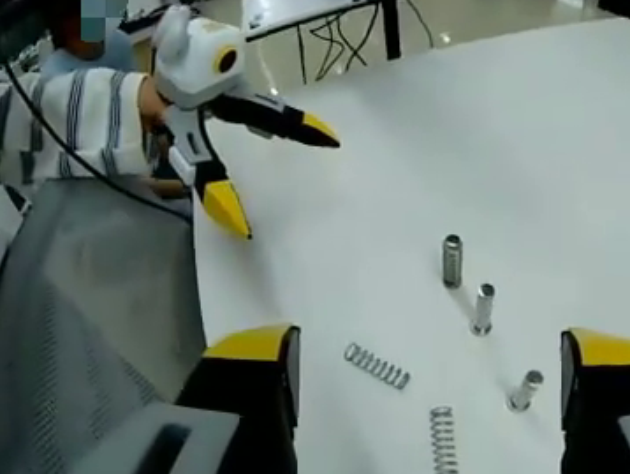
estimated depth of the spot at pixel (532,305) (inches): 11
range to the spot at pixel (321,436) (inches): 10
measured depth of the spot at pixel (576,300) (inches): 10
